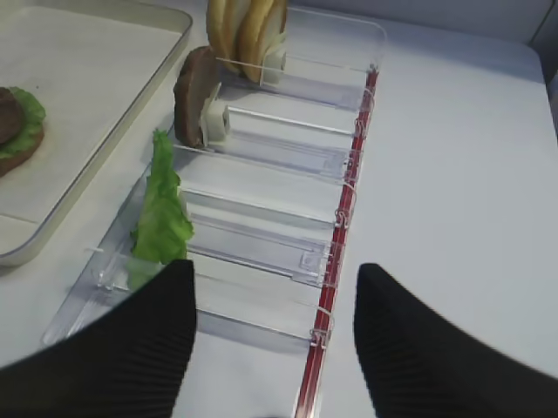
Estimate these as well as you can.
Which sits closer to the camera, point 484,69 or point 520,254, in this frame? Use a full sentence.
Weighing point 484,69 against point 520,254 for camera distance, the nearer is point 520,254.

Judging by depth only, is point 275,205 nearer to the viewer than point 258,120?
Yep

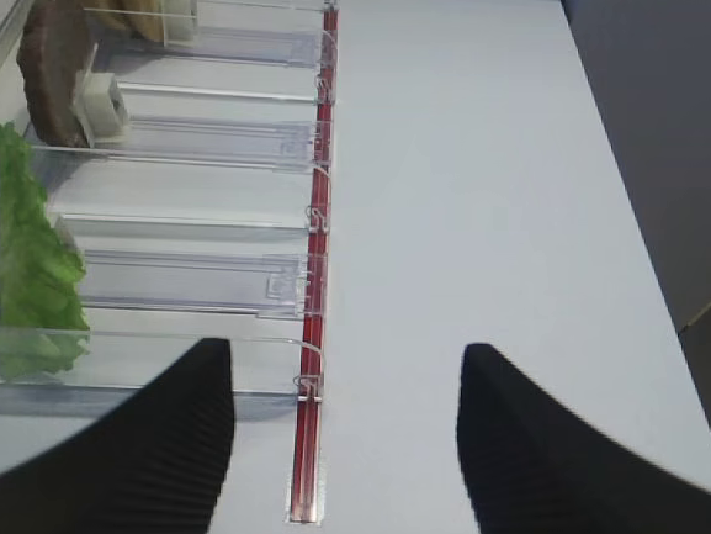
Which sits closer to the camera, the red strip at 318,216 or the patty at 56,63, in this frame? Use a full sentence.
Weighing the red strip at 318,216 against the patty at 56,63 for camera distance, the nearer is the patty.

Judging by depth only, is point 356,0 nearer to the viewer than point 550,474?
Nope

